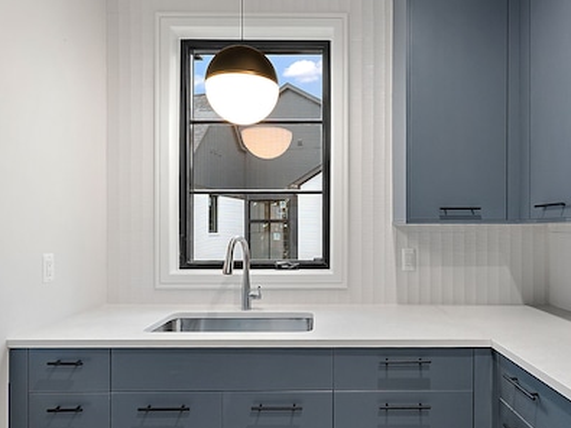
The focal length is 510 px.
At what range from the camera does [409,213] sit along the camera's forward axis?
2.16 metres

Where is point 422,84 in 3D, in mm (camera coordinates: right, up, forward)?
(587, 548, 2166)

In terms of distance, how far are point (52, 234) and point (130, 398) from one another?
2.46 feet

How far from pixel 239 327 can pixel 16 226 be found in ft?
3.45

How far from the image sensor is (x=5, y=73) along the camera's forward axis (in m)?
1.84

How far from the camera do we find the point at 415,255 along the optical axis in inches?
98.8

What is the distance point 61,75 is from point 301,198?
1.21 metres

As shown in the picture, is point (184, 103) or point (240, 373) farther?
point (184, 103)

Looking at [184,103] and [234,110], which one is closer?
[234,110]

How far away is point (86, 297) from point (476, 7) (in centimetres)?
215

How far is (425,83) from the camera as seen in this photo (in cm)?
217

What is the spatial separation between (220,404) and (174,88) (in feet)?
5.15

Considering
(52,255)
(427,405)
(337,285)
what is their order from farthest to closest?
(337,285) > (52,255) > (427,405)

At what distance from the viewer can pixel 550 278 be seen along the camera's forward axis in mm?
2461

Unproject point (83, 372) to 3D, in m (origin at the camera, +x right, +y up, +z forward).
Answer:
(-0.72, -0.57, 1.86)

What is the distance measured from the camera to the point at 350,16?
256 centimetres

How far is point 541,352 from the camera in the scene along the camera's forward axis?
1.55 m

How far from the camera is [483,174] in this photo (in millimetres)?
2128

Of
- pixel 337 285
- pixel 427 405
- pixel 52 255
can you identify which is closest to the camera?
pixel 427 405

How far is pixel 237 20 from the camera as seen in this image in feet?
8.45

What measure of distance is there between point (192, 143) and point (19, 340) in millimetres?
1274

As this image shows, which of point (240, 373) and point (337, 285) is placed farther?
point (337, 285)

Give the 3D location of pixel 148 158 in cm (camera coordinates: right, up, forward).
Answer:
(-68, 27, 261)
